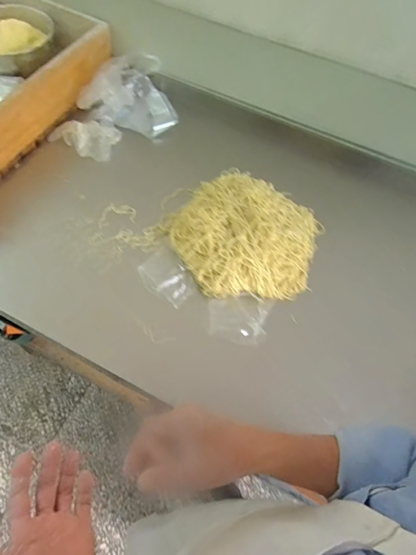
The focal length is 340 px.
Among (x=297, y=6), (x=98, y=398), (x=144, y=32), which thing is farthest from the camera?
(x=98, y=398)

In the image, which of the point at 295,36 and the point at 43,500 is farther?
the point at 295,36

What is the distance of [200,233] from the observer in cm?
75.7

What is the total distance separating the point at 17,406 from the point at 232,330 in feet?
3.435

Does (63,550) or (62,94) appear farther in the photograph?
(62,94)

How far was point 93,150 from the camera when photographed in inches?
35.82

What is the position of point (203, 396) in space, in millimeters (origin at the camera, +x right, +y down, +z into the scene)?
(-10, 241, 694)

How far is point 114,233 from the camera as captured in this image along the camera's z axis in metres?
0.806

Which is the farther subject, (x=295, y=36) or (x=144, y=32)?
(x=295, y=36)

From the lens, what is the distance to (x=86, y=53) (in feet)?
3.019

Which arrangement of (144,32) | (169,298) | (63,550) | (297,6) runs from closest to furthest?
(63,550) → (169,298) → (144,32) → (297,6)

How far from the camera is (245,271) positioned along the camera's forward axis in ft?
2.408

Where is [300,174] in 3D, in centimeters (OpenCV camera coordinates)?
(29.2, -32.7, 111.1)

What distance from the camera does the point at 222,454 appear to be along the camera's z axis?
31.2 cm

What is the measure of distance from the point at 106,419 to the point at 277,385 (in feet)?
2.846

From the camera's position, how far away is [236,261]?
73.0 centimetres

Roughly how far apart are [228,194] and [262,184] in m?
0.104

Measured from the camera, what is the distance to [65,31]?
3.215 feet

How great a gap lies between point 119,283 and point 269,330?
337 mm

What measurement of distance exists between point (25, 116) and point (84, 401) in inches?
40.12

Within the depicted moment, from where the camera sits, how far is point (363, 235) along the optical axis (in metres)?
1.125

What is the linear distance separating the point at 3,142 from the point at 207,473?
85.2cm

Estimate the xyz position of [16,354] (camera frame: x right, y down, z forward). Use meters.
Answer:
(-0.797, 0.320, 1.380)
